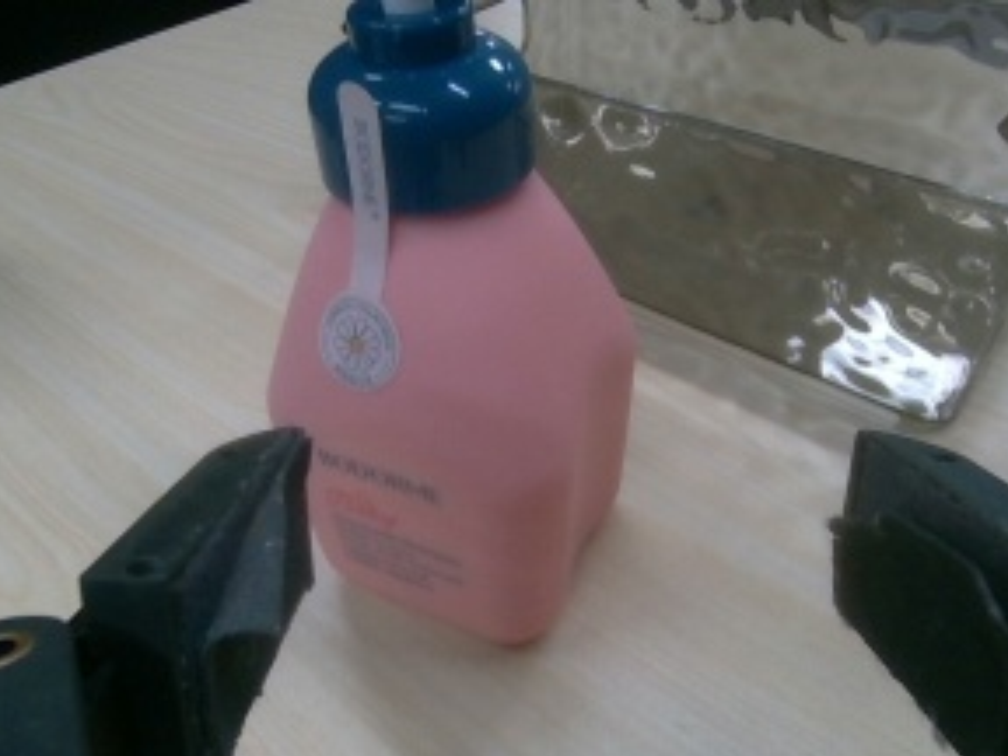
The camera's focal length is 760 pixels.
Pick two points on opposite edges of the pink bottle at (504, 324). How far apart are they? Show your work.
True size ≈ 7.1 cm
Endpoints: (291, 296), (631, 342)
Size in the image = √((631 − 291)² + (342 − 296)²) = 343 px
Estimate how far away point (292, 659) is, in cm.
19.4
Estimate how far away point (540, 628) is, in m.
0.185
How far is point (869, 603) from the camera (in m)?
0.091
